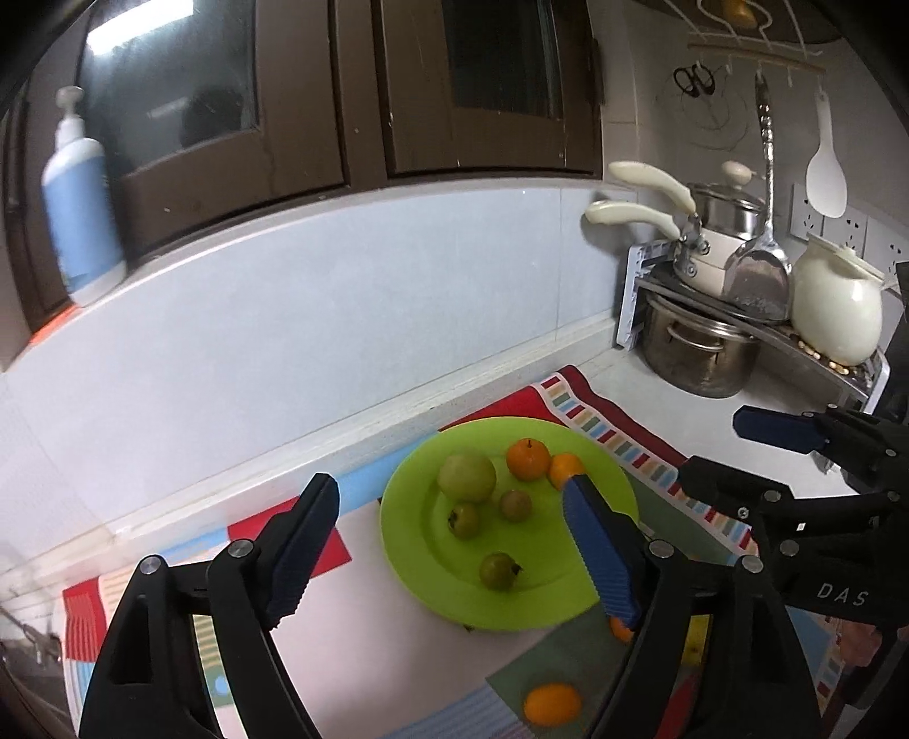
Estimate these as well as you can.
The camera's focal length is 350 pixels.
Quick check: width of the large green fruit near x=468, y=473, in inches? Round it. 2
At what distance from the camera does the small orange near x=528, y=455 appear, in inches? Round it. 12
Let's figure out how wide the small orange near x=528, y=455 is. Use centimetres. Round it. 4
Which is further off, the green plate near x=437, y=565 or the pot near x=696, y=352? pot
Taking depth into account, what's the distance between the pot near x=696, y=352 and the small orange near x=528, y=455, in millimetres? 277
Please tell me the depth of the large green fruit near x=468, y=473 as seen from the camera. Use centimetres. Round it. 28
